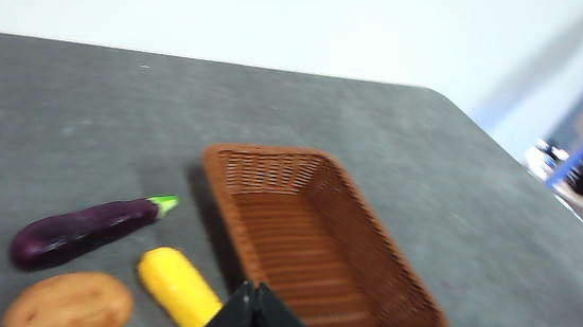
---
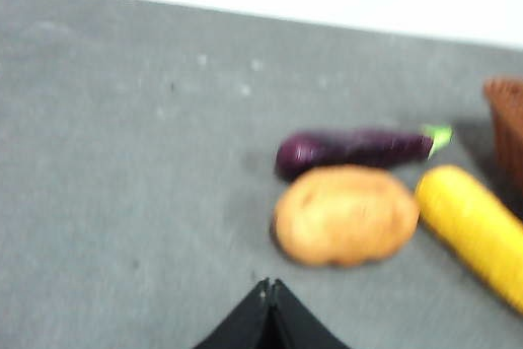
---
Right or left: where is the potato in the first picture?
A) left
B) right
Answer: A)
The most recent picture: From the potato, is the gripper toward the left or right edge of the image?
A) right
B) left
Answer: B)
